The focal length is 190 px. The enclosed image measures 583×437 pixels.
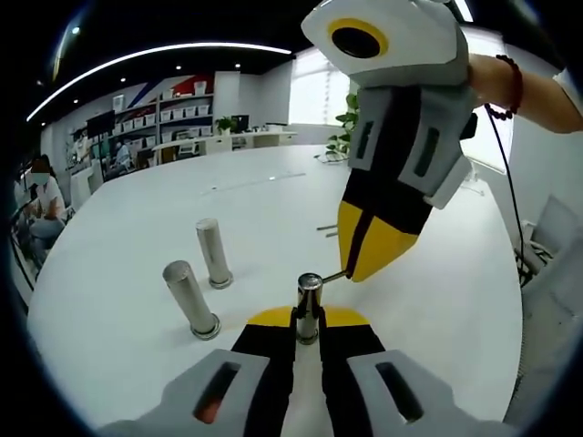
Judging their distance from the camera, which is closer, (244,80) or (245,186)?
(245,186)

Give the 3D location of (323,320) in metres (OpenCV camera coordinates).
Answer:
(0.010, 0.049, 0.086)

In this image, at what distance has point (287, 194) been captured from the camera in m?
0.390

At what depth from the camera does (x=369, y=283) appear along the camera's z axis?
183mm

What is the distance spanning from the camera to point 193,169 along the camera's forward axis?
582 millimetres

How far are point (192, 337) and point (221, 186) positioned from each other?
0.372 metres

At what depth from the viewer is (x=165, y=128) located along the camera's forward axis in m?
3.481

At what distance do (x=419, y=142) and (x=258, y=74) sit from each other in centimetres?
624.2

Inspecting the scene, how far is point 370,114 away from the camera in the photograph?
105 millimetres

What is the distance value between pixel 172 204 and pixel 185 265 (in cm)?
30.6

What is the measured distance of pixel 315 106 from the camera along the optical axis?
3.326 m

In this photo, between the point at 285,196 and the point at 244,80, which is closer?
the point at 285,196

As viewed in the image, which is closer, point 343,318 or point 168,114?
point 343,318

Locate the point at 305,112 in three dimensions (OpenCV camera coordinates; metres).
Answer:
(0.041, -2.298, 3.591)

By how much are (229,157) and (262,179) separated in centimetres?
42.3

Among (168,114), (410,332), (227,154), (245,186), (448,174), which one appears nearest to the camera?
(448,174)

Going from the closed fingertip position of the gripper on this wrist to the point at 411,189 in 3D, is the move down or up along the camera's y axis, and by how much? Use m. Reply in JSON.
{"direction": "up", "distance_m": 0.074}

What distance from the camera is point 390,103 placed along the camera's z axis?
92 millimetres

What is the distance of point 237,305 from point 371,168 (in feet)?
0.494

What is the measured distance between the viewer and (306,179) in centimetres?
48.8

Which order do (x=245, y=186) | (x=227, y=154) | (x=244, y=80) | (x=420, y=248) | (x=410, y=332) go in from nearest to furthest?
(x=410, y=332), (x=420, y=248), (x=245, y=186), (x=227, y=154), (x=244, y=80)

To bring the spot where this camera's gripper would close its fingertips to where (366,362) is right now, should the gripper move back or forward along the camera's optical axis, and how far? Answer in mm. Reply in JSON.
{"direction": "back", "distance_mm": 65}

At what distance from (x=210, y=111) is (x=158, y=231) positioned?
533.6 centimetres

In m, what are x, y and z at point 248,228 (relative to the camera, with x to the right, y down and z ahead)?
(-0.079, 0.009, 0.268)

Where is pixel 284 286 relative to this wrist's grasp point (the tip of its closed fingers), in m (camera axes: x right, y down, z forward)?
(-0.022, 0.003, 0.061)

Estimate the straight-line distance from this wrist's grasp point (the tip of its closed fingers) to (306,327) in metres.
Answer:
0.014

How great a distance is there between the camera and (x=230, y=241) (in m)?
0.235
